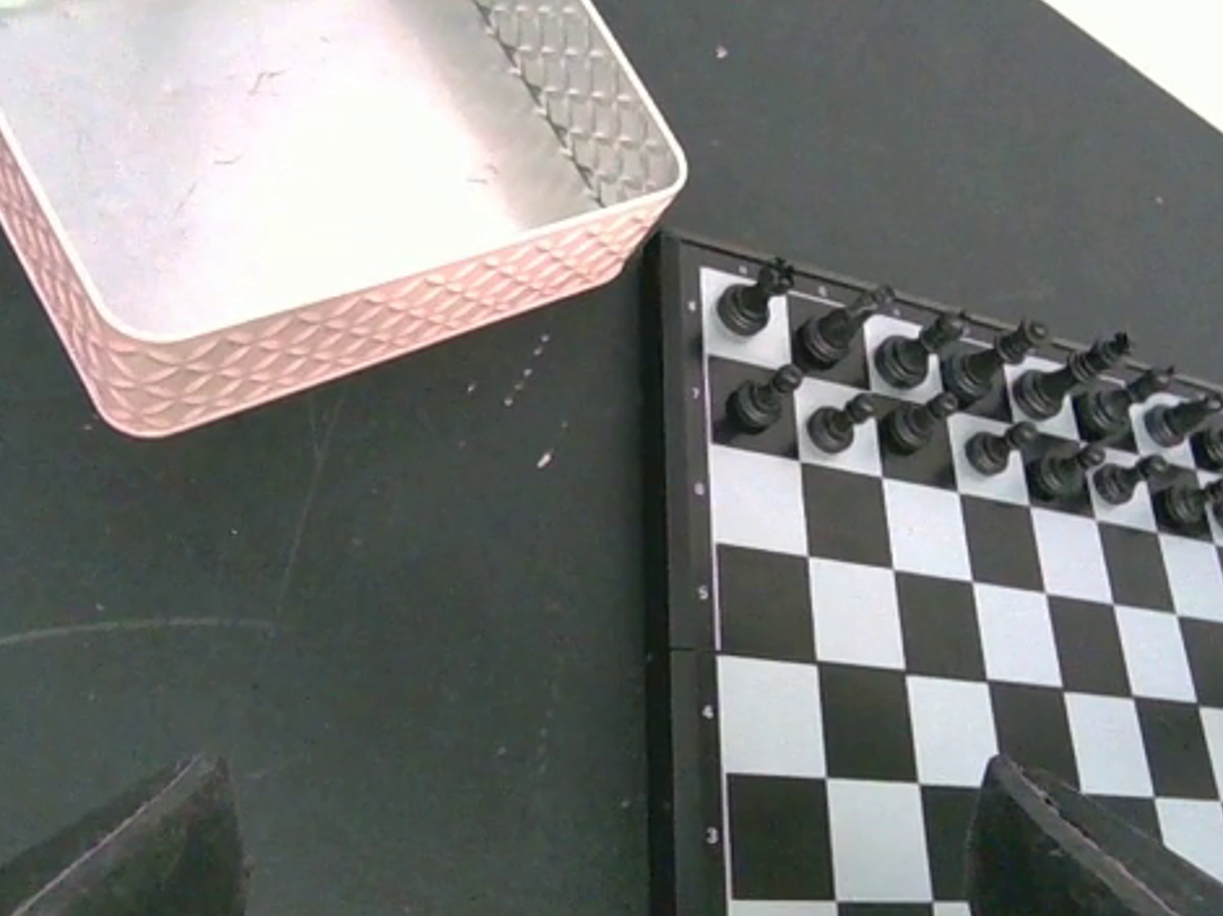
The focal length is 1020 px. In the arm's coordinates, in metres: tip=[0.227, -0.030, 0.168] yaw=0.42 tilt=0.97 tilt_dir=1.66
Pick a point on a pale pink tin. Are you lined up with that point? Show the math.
Pale pink tin: at (292, 336)
Going straight down, the gripper lands at: (313, 899)
Offset right in the picture: about -0.027 m
Offset up in the picture: about 0.121 m
Picture right, in the arm's axes = (cos(yaw), sin(yaw)) = (cos(0.42), sin(0.42)) = (0.913, 0.408)
Picture up, in the arm's axes = (-sin(yaw), cos(yaw)) = (-0.408, 0.913)
Move = offset right * picture right + offset up * picture up = -0.027 * (0.913, 0.408) + 0.121 * (-0.408, 0.913) = (-0.074, 0.099) m
Goal = tip + move = (0.227, -0.030) + (-0.074, 0.099) = (0.153, 0.069) m
Length of the move = sqrt((-0.074)^2 + 0.099^2) = 0.124 m
Lined up (within 0.02 m)? 0.124 >= 0.02, so no
